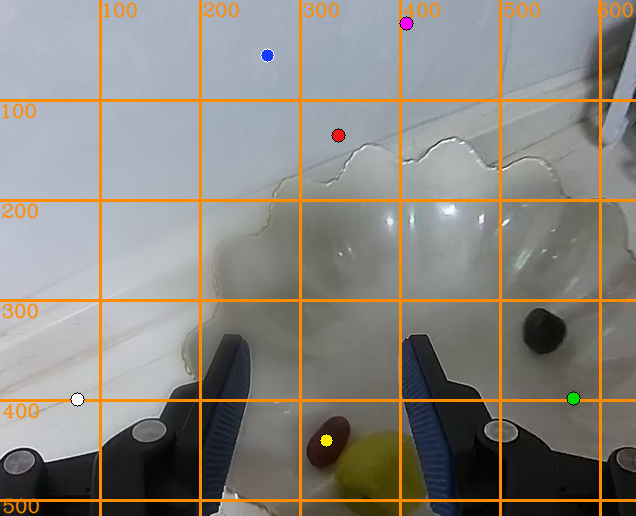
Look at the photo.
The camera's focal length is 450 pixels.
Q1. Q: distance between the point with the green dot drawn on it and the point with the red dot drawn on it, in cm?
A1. 23.2

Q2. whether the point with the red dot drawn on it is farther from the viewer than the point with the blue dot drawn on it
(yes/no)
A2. yes

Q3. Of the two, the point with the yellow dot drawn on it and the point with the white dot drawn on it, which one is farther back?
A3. point with the white dot drawn on it

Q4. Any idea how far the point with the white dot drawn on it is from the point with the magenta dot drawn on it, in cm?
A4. 33.7

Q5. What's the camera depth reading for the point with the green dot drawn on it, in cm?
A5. 23.8

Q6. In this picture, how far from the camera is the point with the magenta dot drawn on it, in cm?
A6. 25.7

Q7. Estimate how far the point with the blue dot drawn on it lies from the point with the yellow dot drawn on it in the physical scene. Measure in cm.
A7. 21.2

